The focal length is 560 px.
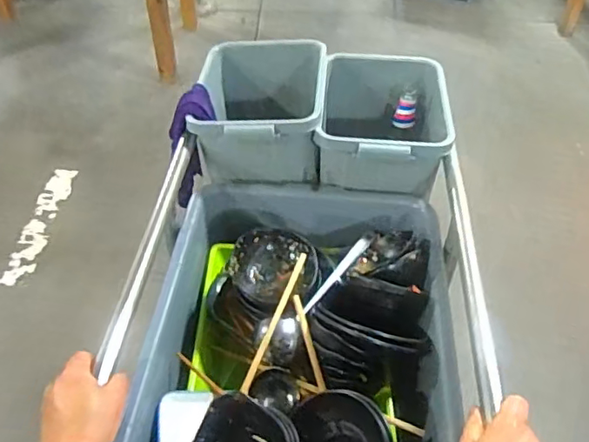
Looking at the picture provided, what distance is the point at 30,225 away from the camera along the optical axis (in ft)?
6.76

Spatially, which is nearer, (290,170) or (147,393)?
(147,393)

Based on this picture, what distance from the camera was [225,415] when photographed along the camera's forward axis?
622 mm

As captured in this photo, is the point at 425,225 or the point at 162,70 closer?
the point at 425,225

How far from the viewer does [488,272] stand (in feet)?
6.06

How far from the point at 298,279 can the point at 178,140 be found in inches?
12.02

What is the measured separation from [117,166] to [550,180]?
171.2 centimetres

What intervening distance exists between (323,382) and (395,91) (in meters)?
0.60

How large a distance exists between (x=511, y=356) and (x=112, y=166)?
155.4 cm

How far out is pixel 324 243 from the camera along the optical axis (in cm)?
94.4

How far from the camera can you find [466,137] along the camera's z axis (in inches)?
98.16

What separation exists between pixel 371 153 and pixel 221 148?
9.22 inches

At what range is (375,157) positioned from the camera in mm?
847

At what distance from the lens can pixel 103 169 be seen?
2.14 metres

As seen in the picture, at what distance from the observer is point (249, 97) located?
1.09m

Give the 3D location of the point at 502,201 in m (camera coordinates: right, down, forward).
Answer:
(0.762, -0.072, 2.065)

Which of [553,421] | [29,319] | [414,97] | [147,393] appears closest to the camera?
[147,393]

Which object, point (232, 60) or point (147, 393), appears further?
point (232, 60)

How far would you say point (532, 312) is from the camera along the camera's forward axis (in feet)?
5.75

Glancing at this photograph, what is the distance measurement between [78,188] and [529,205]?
1.70 meters

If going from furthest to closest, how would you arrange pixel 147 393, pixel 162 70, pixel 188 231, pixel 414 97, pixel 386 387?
pixel 162 70 > pixel 414 97 > pixel 188 231 > pixel 386 387 > pixel 147 393

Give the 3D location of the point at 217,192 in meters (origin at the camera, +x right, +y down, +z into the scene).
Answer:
(-0.122, -0.045, 0.902)

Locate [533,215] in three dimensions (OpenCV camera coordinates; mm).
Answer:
(845, -20, 1991)
